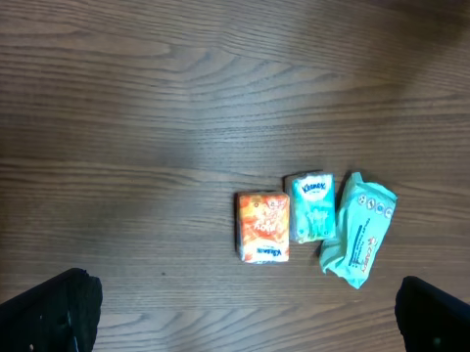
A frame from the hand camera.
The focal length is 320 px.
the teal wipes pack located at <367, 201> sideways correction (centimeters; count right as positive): 14.0
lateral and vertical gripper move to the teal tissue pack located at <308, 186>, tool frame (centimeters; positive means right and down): (6.6, 8.7)
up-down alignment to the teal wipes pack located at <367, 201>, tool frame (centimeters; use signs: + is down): 11.6
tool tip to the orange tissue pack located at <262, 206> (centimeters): 23.3
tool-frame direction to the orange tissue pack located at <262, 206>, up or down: down
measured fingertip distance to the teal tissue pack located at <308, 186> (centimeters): 25.5
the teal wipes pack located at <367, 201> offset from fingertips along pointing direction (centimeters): 24.7
